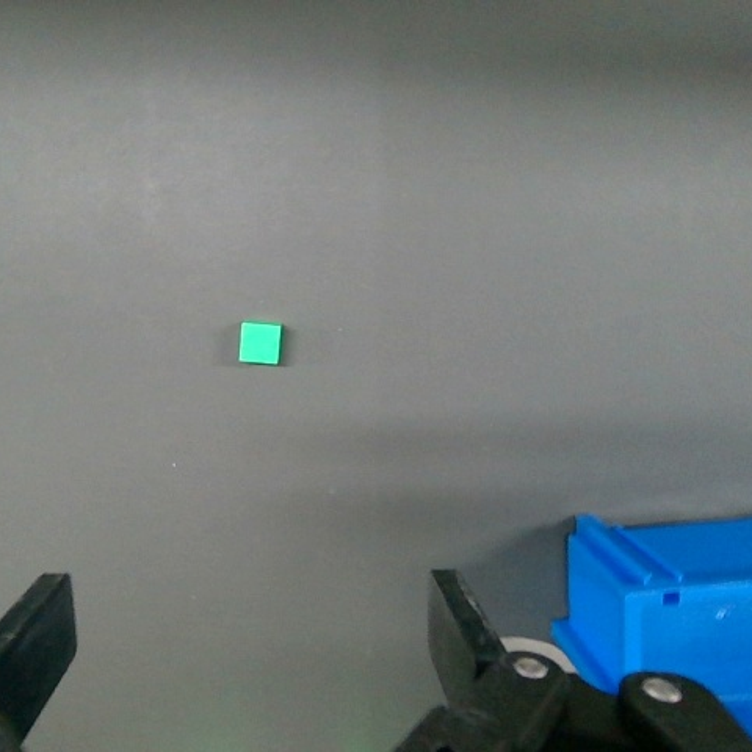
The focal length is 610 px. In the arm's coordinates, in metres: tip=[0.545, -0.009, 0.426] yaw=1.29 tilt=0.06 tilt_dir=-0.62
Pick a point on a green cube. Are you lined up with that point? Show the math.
Green cube: pixel (260, 336)
Spot straight below the gripper: (290, 382)
Offset right in the image ≈ -0.025 m
Offset up in the image ≈ 0.048 m
Image right, in the arm's axes = (cos(yaw), sin(yaw)) = (cos(1.29), sin(1.29)) = (0.277, 0.961)
Image up, in the arm's axes = (-sin(yaw), cos(yaw)) = (-0.961, 0.277)
Move = offset right × image right + offset up × image up = -0.025 × (0.277, 0.961) + 0.048 × (-0.961, 0.277) = (-0.053, -0.011) m
Target = tip + move = (0.545, -0.009) + (-0.053, -0.011) = (0.492, -0.020) m
Distance to move = √((-0.053)² + (-0.011)²) = 0.054 m
Lined up (within 0.02 m)? 0.054 ≥ 0.02, so no
